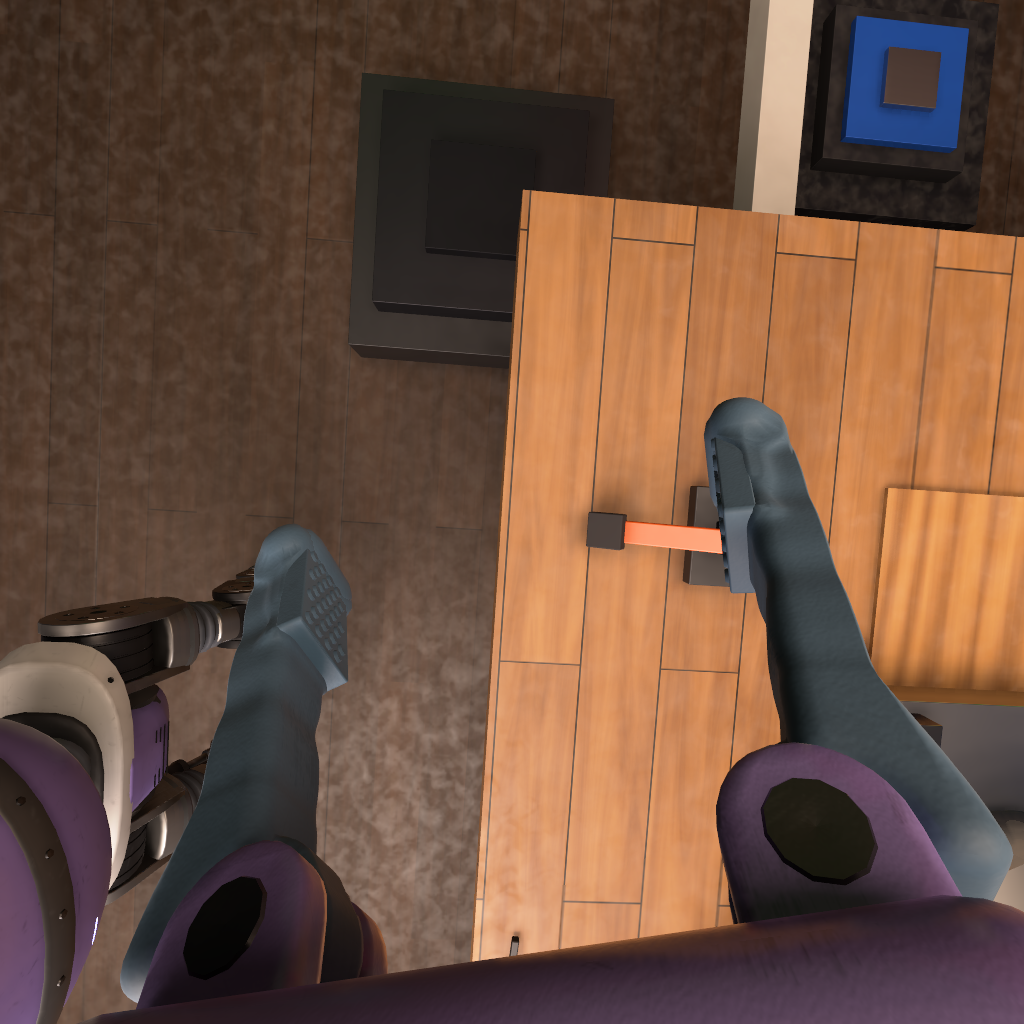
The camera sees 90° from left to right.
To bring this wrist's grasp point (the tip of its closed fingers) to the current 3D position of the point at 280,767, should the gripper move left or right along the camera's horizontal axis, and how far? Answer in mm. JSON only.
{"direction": "left", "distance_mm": 37}

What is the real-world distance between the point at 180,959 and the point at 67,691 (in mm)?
896

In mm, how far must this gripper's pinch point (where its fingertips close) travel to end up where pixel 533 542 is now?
543

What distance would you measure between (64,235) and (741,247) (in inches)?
65.65

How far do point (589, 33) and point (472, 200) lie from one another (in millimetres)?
691

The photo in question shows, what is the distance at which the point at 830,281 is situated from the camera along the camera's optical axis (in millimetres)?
677

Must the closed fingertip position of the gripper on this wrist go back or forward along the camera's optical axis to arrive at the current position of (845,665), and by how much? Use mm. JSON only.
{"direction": "back", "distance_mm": 73}

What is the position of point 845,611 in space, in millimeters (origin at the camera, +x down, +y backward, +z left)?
(14, -69, -46)

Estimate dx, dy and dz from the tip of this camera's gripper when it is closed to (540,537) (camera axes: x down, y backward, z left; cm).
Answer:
(3.5, -54.1, -3.8)

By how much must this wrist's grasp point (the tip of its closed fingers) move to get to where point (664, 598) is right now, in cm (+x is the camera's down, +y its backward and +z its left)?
(11.8, -55.2, -20.7)

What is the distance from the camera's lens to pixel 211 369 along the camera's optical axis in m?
1.369

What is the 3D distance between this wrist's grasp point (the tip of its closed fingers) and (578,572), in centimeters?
55.9

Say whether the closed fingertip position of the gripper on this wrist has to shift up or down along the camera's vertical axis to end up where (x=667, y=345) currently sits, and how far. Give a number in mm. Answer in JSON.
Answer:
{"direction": "up", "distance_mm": 220}

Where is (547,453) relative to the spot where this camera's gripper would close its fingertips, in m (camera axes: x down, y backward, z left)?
(-0.076, -0.536, -0.047)

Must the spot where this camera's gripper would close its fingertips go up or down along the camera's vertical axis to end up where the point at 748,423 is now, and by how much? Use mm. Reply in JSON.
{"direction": "up", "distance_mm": 18}

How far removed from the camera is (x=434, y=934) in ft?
4.837

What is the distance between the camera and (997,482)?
702 millimetres

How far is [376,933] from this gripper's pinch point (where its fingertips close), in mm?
90

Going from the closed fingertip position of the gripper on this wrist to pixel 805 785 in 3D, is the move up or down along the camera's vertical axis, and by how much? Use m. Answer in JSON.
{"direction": "down", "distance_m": 0.028}

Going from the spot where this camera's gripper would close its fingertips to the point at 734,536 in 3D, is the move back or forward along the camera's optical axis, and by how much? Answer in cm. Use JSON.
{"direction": "back", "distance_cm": 4.1}
